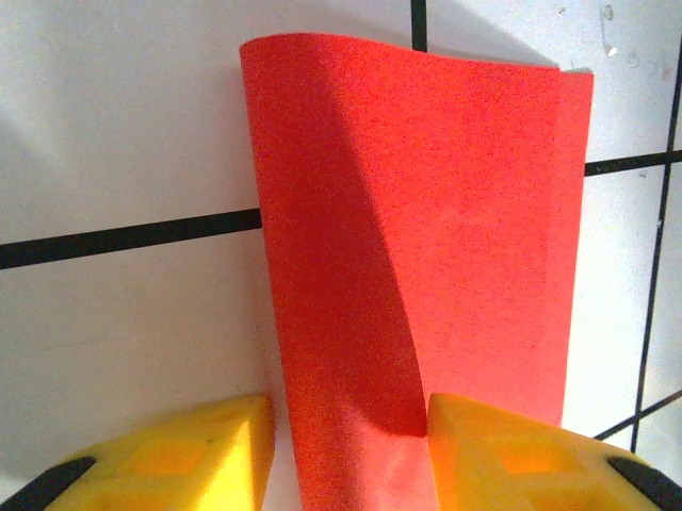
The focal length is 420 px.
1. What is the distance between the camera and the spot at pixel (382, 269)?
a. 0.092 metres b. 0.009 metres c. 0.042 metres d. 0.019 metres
a
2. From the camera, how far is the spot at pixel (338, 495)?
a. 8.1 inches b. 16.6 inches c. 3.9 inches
c
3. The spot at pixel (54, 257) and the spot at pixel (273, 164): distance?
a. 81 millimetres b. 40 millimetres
b
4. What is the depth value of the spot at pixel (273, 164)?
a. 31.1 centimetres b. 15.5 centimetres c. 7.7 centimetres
c
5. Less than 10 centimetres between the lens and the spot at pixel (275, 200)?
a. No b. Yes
b
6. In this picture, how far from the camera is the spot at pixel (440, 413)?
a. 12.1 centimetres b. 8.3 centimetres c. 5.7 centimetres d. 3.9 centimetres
b
